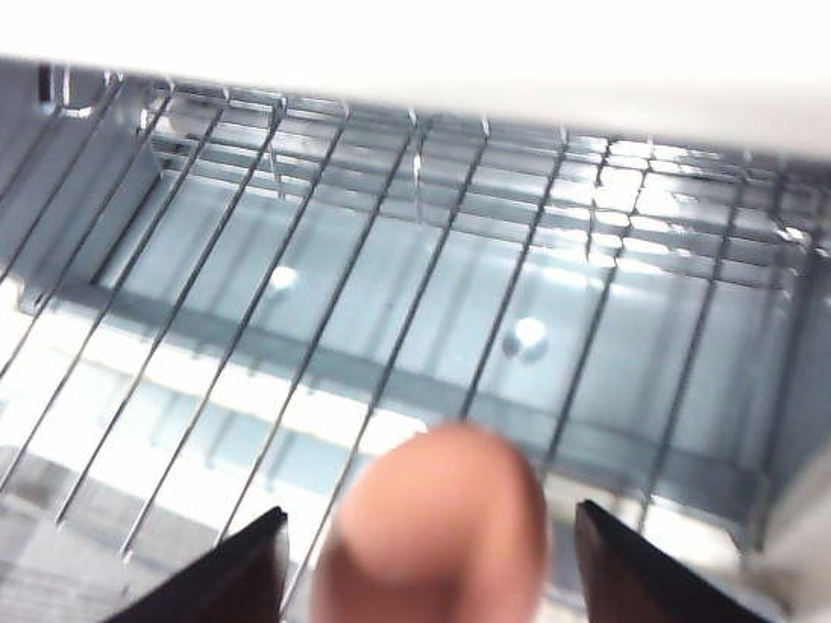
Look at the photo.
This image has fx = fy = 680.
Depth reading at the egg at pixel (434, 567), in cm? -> Roughly 10.9 cm.
